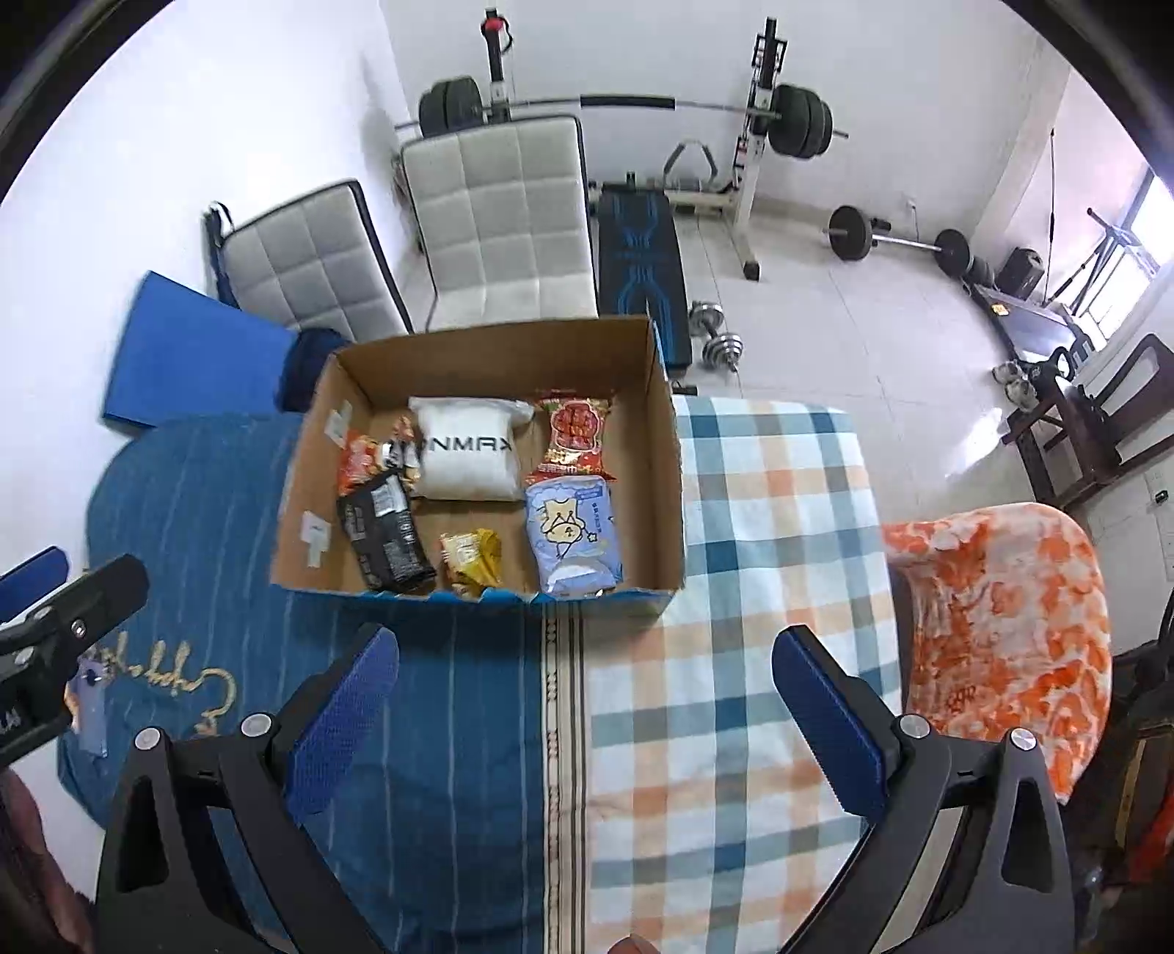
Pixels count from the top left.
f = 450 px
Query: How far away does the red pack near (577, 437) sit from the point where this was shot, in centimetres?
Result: 42.7 cm or so.
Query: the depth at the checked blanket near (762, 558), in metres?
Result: About 0.407 m from the camera.
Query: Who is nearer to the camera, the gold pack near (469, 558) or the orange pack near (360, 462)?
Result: The gold pack is nearer the lens.
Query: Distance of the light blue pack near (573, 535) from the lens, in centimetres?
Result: Maybe 37.8 cm.
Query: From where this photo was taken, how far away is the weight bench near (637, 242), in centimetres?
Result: Maybe 144.2 cm.
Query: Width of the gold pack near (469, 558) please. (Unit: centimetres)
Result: Just about 5.1 cm.
